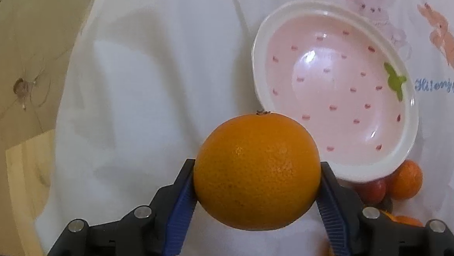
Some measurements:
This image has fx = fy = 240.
Tell me the width of the large orange located at (257, 170) in the real world.
5.6 cm
distance camera the large orange located at (257, 170)
9.0 cm
the depth at the pink dotted plate?
24.8 cm
